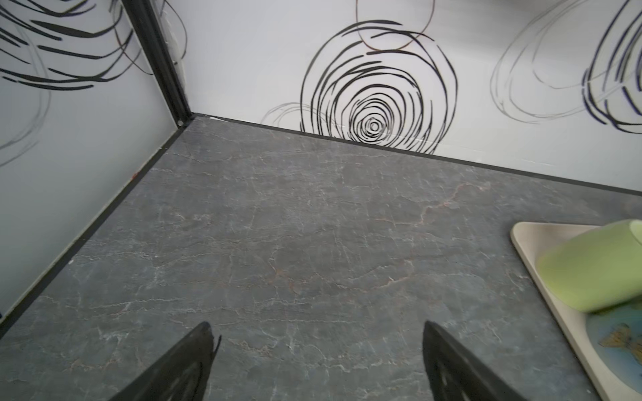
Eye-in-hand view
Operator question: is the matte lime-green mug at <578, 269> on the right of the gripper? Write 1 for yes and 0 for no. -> 1
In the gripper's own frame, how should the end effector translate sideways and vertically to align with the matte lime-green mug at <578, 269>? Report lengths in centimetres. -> 32.7 cm to the right / 10.9 cm down
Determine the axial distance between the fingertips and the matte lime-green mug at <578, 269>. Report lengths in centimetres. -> approx. 15.3 cm
